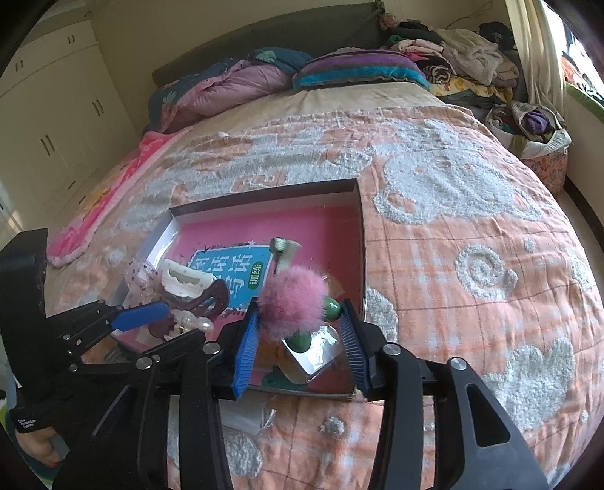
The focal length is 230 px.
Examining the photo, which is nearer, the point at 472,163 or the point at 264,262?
the point at 264,262

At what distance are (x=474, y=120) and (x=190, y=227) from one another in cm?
66.0

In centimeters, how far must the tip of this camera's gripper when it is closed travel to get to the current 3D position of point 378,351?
6.0

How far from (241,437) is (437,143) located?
1.690 feet

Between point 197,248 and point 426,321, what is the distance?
28.8 centimetres

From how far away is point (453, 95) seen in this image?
91.9 cm

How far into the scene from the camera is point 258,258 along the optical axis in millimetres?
253

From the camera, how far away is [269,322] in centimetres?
10.8

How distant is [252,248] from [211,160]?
1.170 ft

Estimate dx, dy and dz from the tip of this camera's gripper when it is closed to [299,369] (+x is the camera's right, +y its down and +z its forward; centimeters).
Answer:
(-0.1, 4.6, 1.2)

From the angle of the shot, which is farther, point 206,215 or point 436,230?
point 206,215

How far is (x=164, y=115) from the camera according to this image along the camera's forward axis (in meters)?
0.990

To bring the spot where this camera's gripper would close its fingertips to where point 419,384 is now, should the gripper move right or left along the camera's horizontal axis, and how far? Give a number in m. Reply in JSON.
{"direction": "right", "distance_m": 0.036}

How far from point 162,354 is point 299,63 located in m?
1.308

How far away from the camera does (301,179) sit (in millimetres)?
358

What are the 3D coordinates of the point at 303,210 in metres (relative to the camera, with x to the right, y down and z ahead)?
(0.004, -0.046, 0.290)

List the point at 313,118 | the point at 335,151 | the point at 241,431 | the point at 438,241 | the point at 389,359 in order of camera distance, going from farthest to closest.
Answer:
1. the point at 313,118
2. the point at 335,151
3. the point at 438,241
4. the point at 241,431
5. the point at 389,359

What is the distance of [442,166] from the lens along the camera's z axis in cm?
29.8

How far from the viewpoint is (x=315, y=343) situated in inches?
5.93

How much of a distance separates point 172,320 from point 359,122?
1.768 ft

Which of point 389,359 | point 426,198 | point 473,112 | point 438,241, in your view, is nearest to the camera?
point 389,359

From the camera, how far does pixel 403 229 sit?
0.775 feet

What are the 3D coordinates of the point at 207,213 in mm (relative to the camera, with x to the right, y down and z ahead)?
(-141, -52, 329)

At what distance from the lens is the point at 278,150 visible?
1.496 ft

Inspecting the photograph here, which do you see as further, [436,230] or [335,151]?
[335,151]

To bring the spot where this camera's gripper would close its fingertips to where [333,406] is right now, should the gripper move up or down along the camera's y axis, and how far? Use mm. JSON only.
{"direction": "down", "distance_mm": 83}

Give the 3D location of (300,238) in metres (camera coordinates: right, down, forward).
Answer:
(0.001, -0.010, 0.263)
